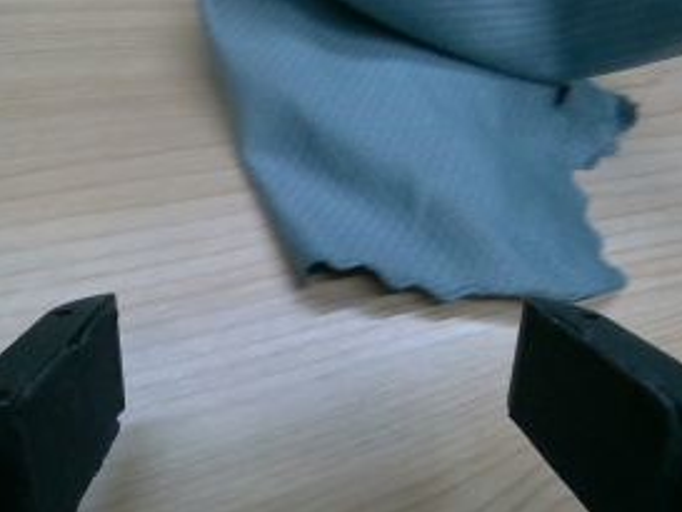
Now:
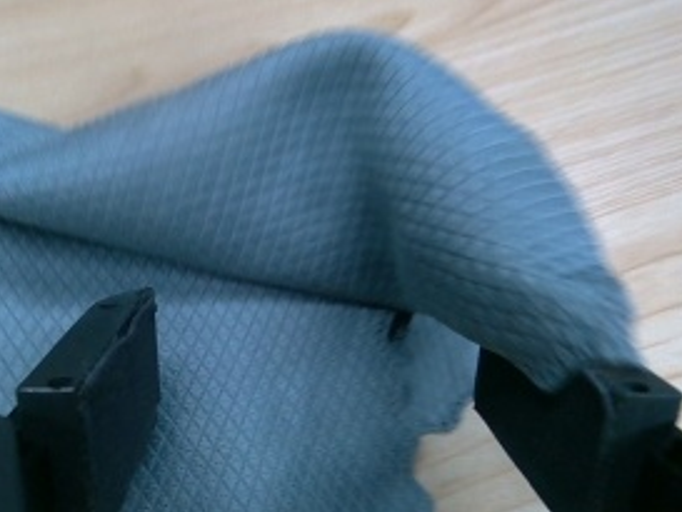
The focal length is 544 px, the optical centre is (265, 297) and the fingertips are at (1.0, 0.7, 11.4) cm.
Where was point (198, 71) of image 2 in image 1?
out of view
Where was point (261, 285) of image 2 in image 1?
[462, 61]
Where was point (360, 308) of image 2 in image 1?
[533, 83]
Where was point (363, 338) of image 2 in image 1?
[531, 102]
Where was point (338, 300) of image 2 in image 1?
[516, 76]
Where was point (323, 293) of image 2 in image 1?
[506, 68]
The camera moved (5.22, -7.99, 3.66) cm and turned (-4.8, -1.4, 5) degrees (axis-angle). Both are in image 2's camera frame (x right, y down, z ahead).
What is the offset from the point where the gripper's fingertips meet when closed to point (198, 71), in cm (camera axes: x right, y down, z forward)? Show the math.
Same point in image 1: out of view, so can't triangulate
Depth by eye: about 16.6 cm
Right of the camera = (x - centre x) * depth / focal length = (198 - 265) * 16.6 / 544 = -2.0 cm
Down from the camera = (y - centre y) * depth / focal length = (71 - 297) * 16.6 / 544 = -6.9 cm
Offset = (right, down, depth) - fingertips = (-2.0, -6.9, 16.6) - (1.0, 0.7, 11.4) = (-3.0, -7.6, 5.2) cm
Is that point where the fingertips would close? no
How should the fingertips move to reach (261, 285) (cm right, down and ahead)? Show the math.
Same point in image 1: (462, 61)
Lens distortion: small
Corrected for the turn = (462, 61) rotated by (4.8, 1.4, -5) degrees = (461, -16)
Disparity in y = -16 - 285 = -301 px
Pixels from centre = -16 - 297 = -313 px
Depth = (focal length * move down - pixels from centre * move ahead) / disparity = (544 * (-7.99) - (-313) * 3.66) / (-301) = (-4346.56 - (-1145.58)) / (-301) = -3200.98 / (-301) = 10.6 cm
Right of the camera = (x - centre x) * depth / focal length = (261 - 265) * 10.6 / 544 = -0.1 cm
Down from the camera = (y - centre y) * depth / focal length = (285 - 297) * 10.6 / 544 = -0.2 cm
Offset = (right, down, depth) - fingertips = (-0.1, -0.2, 10.6) - (1.0, 0.7, 11.4) = (-1.1, -0.9, -0.8) cm
Is that point where the fingertips would close? maybe
